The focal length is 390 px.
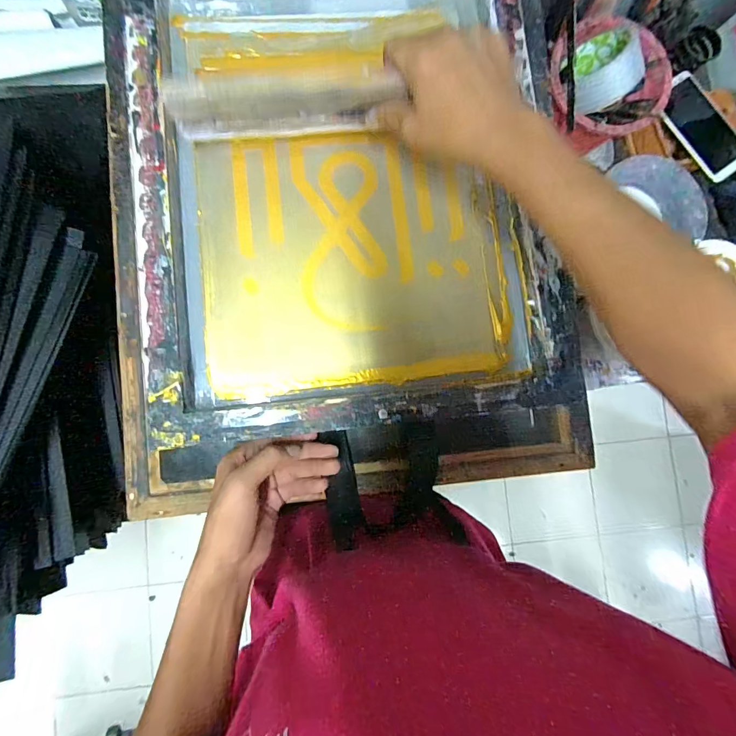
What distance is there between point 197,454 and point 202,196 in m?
0.27

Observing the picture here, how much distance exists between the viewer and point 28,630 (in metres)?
1.39

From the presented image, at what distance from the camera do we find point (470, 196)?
426mm

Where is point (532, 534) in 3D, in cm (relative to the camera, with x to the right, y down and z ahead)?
(57.5, 58.6, 150.2)

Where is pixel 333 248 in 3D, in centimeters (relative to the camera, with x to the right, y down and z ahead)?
(-3.8, -12.6, 40.1)

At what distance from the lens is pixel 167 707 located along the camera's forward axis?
11.66 inches

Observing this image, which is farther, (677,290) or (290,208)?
(290,208)

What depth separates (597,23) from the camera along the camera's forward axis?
500 mm

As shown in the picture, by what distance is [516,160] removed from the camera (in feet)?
0.94

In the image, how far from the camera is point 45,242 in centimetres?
31.9

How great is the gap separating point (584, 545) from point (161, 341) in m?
1.60

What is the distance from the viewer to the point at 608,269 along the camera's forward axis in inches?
10.67

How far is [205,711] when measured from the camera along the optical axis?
30.6 centimetres

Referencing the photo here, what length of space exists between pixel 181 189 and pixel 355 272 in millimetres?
200

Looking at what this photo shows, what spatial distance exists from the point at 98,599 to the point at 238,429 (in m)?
1.68

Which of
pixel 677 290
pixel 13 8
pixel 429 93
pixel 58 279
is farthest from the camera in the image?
pixel 13 8

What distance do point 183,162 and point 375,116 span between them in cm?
20.3

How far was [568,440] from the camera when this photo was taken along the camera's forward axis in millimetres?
460

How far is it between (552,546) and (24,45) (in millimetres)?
1862

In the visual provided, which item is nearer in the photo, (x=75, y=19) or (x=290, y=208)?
(x=290, y=208)

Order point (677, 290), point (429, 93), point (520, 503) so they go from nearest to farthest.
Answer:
point (677, 290) → point (429, 93) → point (520, 503)

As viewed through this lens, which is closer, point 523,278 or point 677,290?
point 677,290

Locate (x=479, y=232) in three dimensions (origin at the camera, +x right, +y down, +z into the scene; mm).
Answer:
(117, -147, 425)
